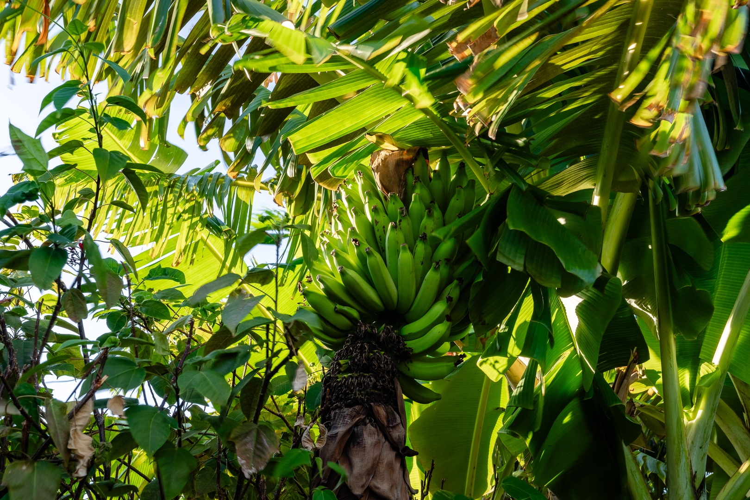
What's the range from the camera to the green banana seen at (406, 279)? 5.7 feet
What's the range from the camera to the bunch of green banana seen at (397, 267)? 5.7 feet
What's the range from the camera to point (554, 135)? 6.4 feet
What's the range from the camera to point (404, 283)? 5.7 feet
What's the range from the camera to point (399, 177)? 6.3 feet
What's the range from the camera to point (440, 131)? 6.1 feet
Q: distance between the green banana seen at (406, 279) and point (399, 177)? 1.1 feet
Give an estimate of the distance between point (440, 131) and the bunch of green banana seen at (397, 267). 1.3 feet
